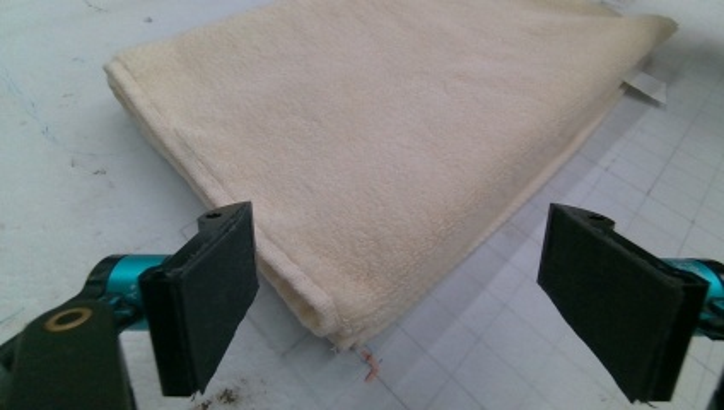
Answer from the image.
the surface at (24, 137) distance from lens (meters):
0.181
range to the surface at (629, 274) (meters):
0.072
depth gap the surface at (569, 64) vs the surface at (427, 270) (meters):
0.080
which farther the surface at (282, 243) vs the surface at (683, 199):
surface at (683, 199)
